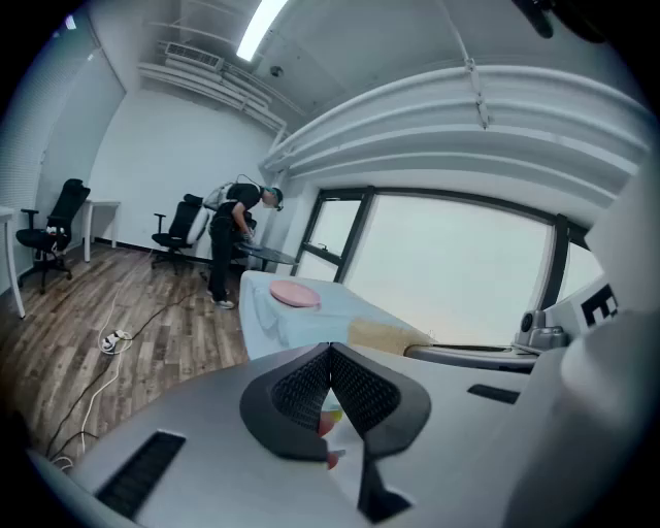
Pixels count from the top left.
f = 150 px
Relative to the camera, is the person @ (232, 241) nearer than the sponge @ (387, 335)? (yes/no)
no
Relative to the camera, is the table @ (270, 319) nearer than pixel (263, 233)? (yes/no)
yes
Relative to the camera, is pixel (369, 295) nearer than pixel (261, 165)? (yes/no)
yes
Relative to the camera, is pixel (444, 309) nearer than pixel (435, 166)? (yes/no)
no
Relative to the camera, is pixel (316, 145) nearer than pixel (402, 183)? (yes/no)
no
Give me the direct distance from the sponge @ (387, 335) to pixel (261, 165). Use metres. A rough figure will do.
about 3.3 meters
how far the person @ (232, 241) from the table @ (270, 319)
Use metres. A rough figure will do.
about 1.4 meters
